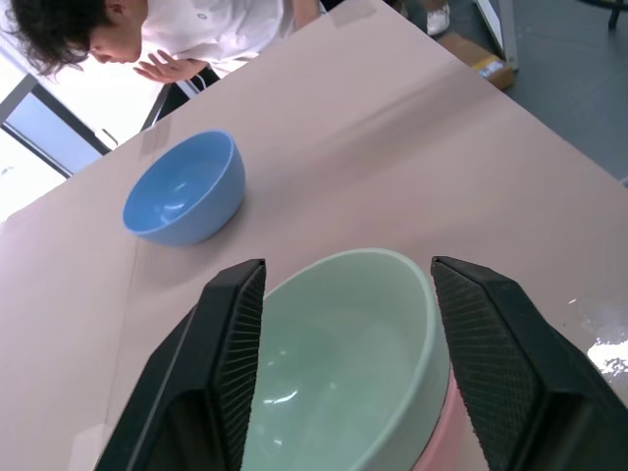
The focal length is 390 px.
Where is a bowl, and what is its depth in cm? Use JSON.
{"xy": [188, 193], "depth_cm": 43.9}
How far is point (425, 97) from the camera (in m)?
0.359
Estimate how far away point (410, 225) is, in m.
0.277
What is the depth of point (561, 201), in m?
0.234
